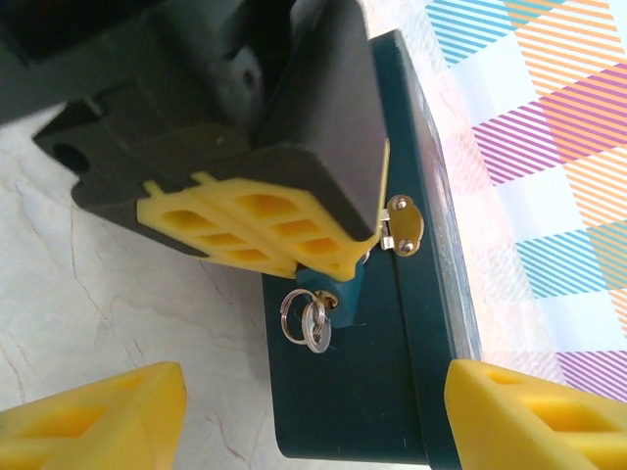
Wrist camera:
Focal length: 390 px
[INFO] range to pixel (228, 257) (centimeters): 10
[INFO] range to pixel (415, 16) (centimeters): 47
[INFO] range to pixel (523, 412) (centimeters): 7
